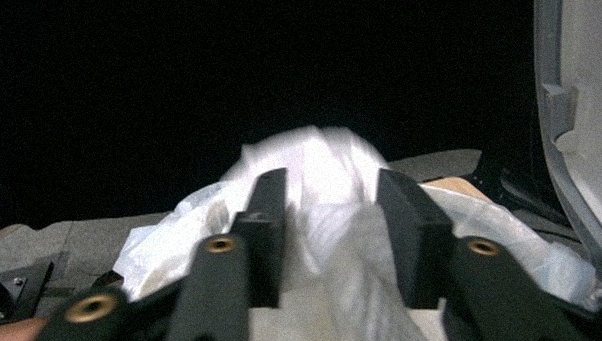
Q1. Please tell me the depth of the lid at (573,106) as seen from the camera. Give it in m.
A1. 0.149 meters

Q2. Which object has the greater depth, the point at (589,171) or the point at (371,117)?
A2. the point at (371,117)

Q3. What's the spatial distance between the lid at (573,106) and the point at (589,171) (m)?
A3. 0.033 meters

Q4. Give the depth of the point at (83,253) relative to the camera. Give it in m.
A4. 1.267 meters

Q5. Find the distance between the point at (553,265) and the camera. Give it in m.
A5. 0.153 meters

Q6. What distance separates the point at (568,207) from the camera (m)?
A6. 0.163 meters

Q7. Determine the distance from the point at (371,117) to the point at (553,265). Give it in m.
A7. 1.051 meters

